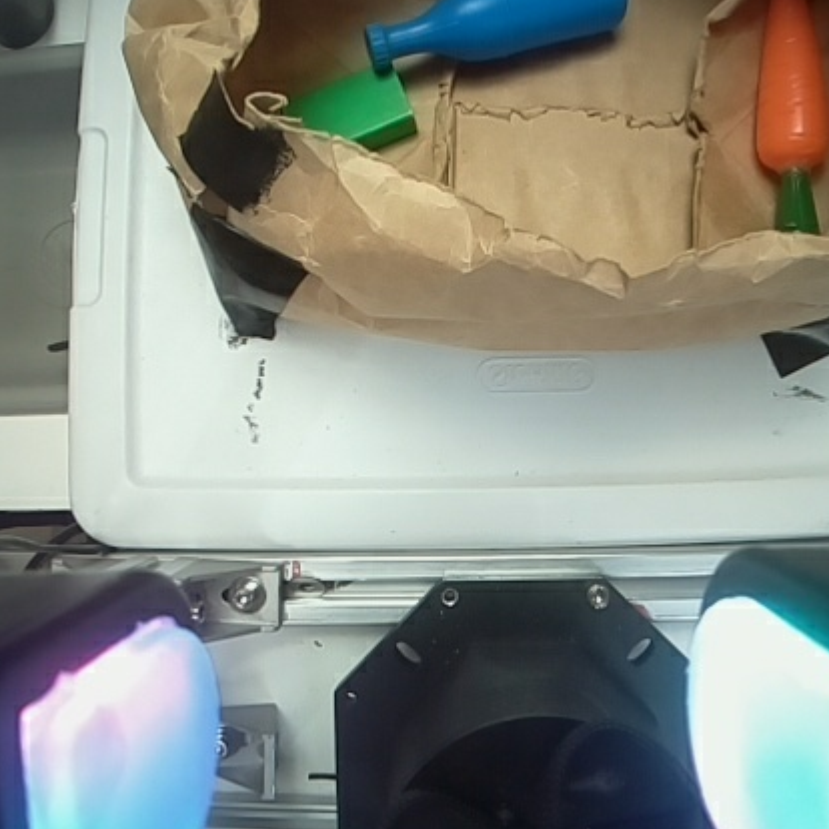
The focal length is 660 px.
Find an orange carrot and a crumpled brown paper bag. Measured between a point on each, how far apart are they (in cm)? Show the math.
Orange carrot: at (791, 79), depth: about 26.8 cm
Crumpled brown paper bag: at (421, 227), depth: about 16.7 cm
Gap across the image: about 17.8 cm
Depth gap = 26.8 - 16.7 = 10.1 cm
Straight-line distance = sqrt(gap across the image^2 + depth gap^2) = sqrt(17.8^2 + 10.1^2) = 20.5 cm
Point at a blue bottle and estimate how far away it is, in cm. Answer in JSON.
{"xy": [503, 15], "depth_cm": 26.5}
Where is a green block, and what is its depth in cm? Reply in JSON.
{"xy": [353, 107], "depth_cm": 27.6}
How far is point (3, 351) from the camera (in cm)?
29.5
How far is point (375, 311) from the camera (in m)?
0.203
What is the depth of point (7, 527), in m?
0.288
